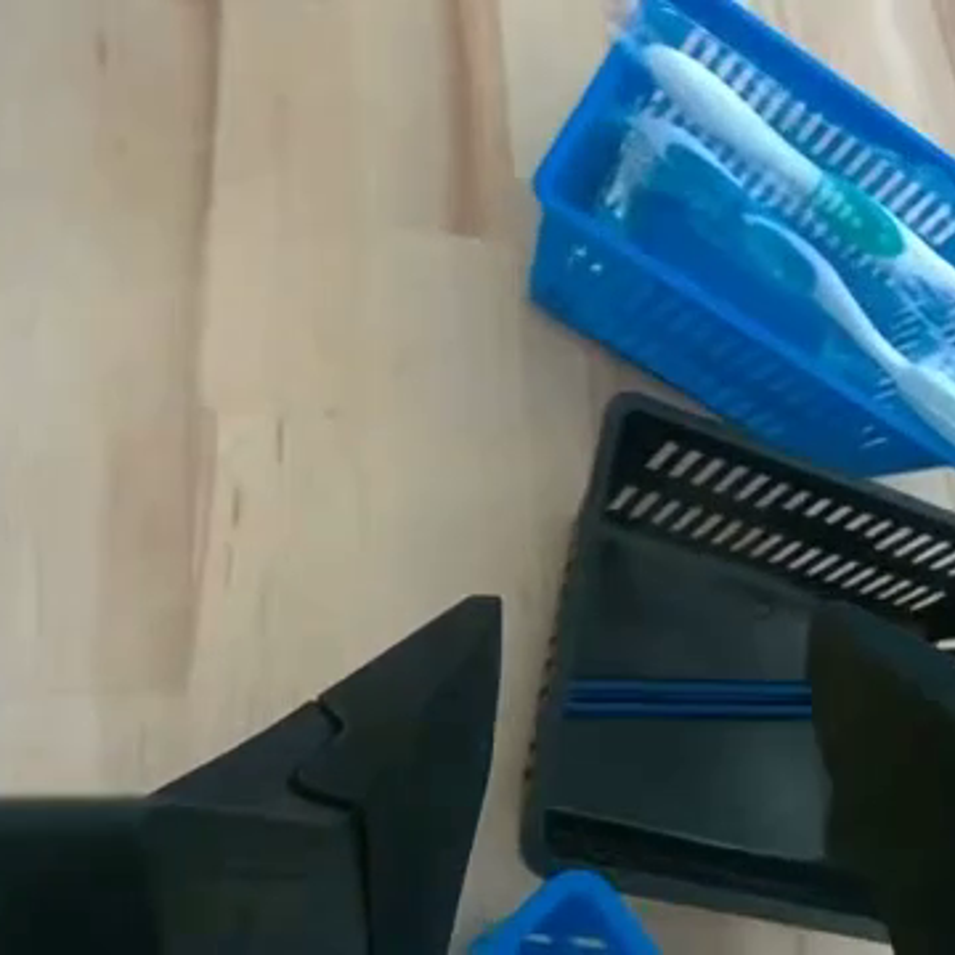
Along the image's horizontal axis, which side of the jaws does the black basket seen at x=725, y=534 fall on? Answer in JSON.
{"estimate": "right"}
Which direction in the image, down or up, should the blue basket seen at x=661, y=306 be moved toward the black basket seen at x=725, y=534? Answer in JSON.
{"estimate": "down"}
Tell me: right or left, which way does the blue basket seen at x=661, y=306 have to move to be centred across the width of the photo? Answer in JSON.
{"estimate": "left"}
